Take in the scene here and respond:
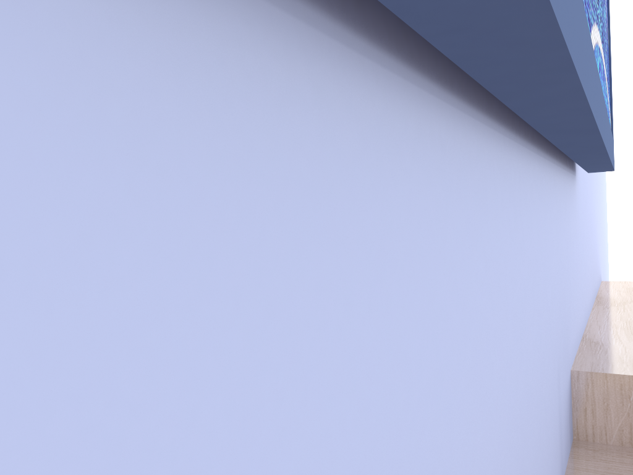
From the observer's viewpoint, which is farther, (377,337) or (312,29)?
(377,337)

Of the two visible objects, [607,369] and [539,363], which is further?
[607,369]

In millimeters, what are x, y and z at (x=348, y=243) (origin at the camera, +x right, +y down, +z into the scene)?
(12, 2, 211)

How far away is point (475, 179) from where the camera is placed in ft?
1.28

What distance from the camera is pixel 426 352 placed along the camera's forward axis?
11.3 inches

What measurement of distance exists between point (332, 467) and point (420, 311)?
11 cm

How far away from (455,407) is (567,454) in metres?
0.68

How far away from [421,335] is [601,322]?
1.24 metres

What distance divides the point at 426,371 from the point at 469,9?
18cm

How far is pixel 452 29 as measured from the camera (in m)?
0.21

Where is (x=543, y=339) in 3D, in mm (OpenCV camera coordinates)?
(278, 125, 670)

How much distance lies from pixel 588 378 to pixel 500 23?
2.93 feet

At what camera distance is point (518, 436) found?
20.0 inches

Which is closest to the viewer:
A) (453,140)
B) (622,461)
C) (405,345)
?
(405,345)

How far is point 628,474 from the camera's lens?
2.70 ft

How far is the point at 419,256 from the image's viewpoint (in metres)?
0.28

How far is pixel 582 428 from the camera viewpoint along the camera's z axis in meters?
0.95

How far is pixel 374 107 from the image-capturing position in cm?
24

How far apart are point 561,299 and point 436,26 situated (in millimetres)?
749

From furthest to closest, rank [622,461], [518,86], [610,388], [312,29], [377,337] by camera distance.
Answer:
[610,388], [622,461], [518,86], [377,337], [312,29]

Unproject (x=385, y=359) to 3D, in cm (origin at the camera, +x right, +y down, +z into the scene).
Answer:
(3, 5, 24)

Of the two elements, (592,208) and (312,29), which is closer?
(312,29)

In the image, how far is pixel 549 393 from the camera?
707mm
